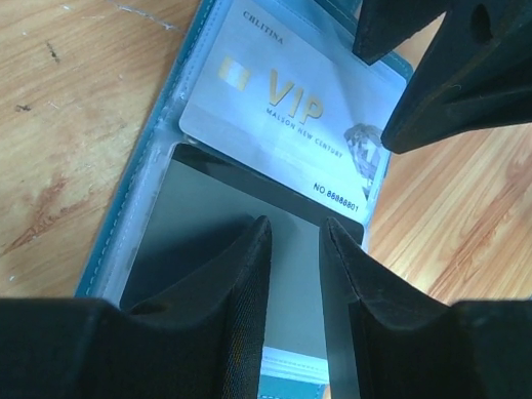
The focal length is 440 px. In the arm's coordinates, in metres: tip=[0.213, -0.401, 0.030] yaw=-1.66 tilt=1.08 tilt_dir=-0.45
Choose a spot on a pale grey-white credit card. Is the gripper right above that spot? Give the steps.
Pale grey-white credit card: pixel (290, 112)
Where the gripper would land: (275, 224)
Error right in the picture ≈ 0.005 m
Error up in the picture ≈ 0.042 m
Picture right, in the arm's axes = (cos(yaw), sin(yaw)) = (cos(-1.66), sin(-1.66)) = (-0.089, -0.996)
Picture up, in the arm's axes = (-sin(yaw), cos(yaw)) = (0.996, -0.089)
Move = error right · picture right + error up · picture up = 0.005 · (-0.089, -0.996) + 0.042 · (0.996, -0.089) = (0.041, -0.009) m
New position = tip + move = (0.213, -0.401) + (0.041, -0.009) = (0.254, -0.410) m
Length of the move = √(0.041² + (-0.009)²) = 0.042 m
Lined up (within 0.02 m)? 0.042 ≥ 0.02, so no
